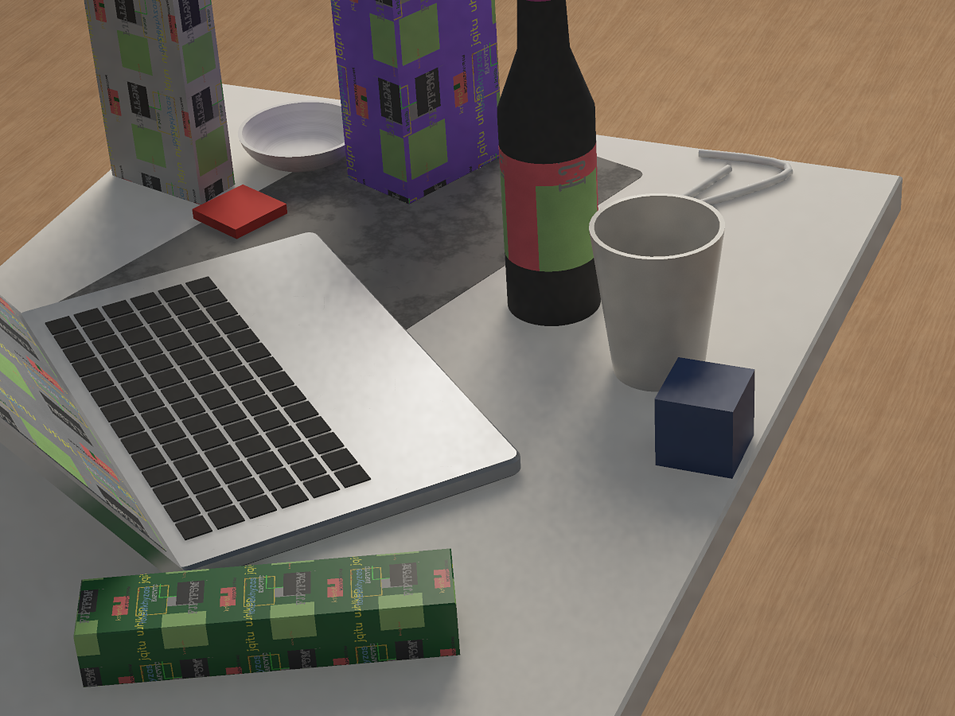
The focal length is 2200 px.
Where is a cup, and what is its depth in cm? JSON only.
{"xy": [656, 289], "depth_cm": 126.8}
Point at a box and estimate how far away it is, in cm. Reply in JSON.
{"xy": [267, 617], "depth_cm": 110.2}
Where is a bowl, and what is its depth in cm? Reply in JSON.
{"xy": [295, 135], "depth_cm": 162.1}
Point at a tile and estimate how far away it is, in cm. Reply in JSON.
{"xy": [239, 211], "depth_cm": 152.2}
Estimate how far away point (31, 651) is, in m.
1.144
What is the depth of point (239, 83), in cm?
389.9
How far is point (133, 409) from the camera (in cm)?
131.0
